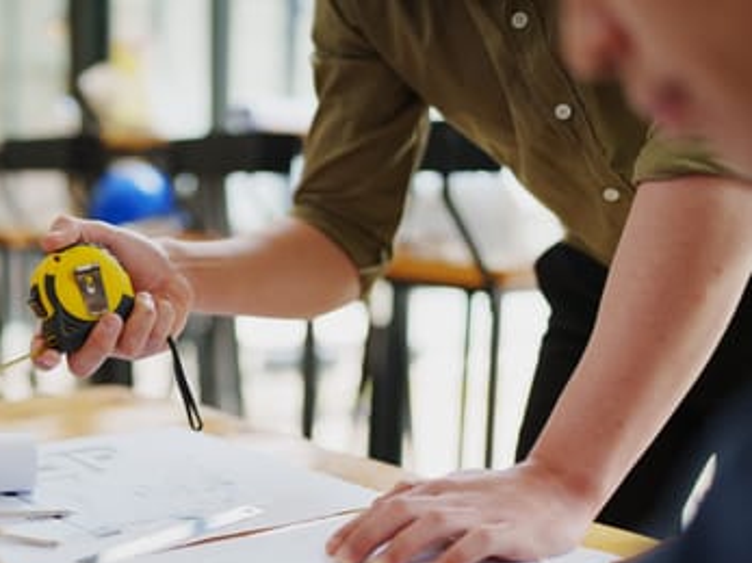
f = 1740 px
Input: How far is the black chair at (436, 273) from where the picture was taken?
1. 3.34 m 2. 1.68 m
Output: 1. 3.34 m
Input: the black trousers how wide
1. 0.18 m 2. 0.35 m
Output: 2. 0.35 m
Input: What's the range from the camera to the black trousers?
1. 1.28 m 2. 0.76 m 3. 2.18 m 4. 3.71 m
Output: 3. 2.18 m
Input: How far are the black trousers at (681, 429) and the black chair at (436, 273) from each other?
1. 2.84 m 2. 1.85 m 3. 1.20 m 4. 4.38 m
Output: 3. 1.20 m
